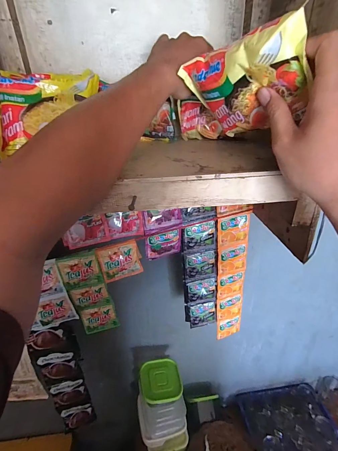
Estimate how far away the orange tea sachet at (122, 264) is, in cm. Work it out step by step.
Edges: (100, 267), (140, 254)
Physical size ≈ 7.9 cm
Apparent size = √((140 - 100)² + (267 - 254)²) = 42 px
Focal length ≈ 240 px
Distance from the camera = focal length × physical size / apparent size = 240 × 7.9 / 42 = 45.1 cm
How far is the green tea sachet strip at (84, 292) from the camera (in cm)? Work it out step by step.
Edges: (74, 255), (101, 331)
Physical size ≈ 16.2 cm
Apparent size = √((101 - 74)² + (331 - 255)²) = 81 px
Distance from the camera = focal length × physical size / apparent size = 240 × 16.2 / 81 = 48.0 cm
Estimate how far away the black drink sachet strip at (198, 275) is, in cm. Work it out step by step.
Edges: (198, 207), (198, 327)
Physical size ≈ 27.0 cm
Apparent size = 327 - 207 = 120 px
Distance from the camera = focal length × physical size / apparent size = 240 × 27.0 / 120 = 54.0 cm
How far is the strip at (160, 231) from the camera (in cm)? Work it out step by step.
Edges: (157, 210), (157, 258)
Physical size ≈ 9.4 cm
Apparent size = 258 - 210 = 48 px
Distance from the camera = focal length × physical size / apparent size = 240 × 9.4 / 48 = 47.0 cm
